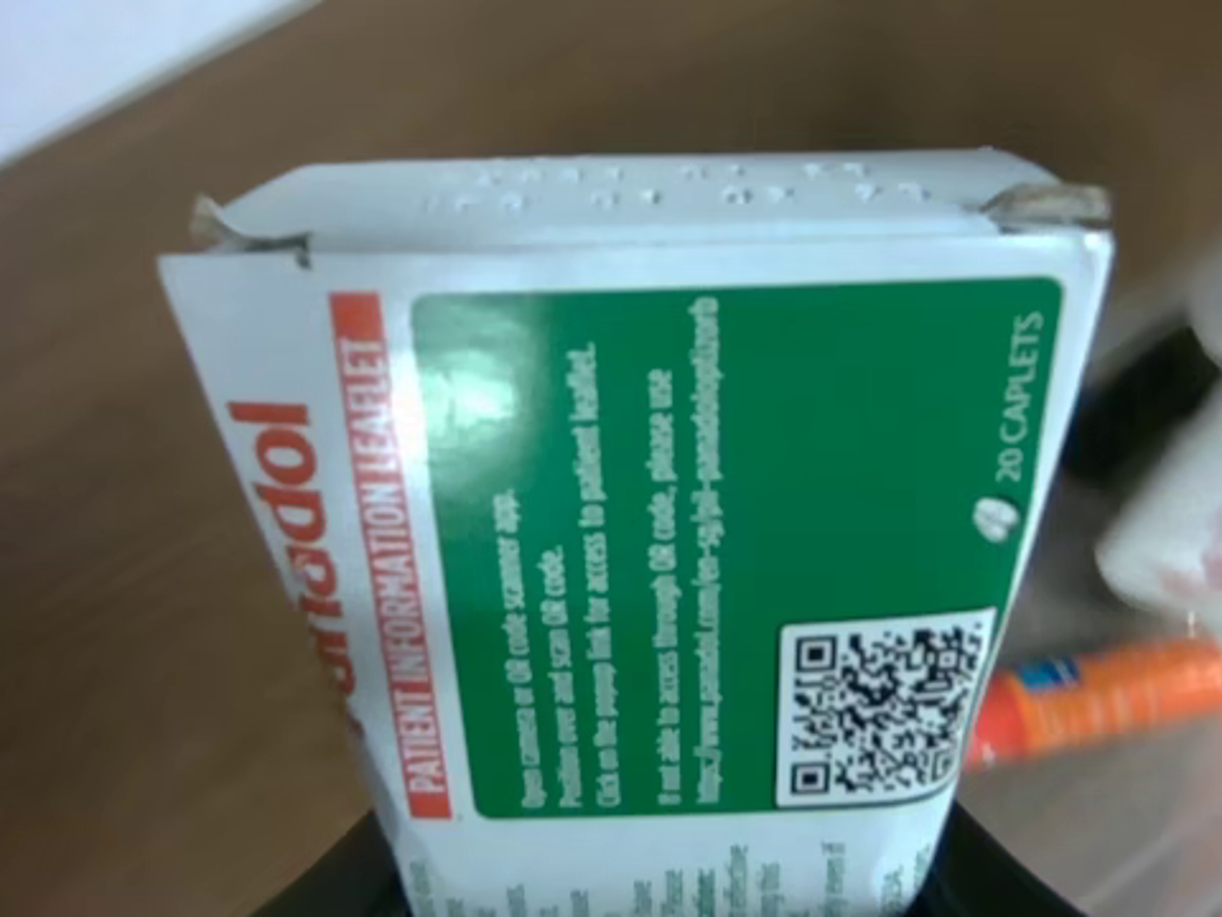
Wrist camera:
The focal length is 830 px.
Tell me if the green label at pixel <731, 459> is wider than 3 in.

No

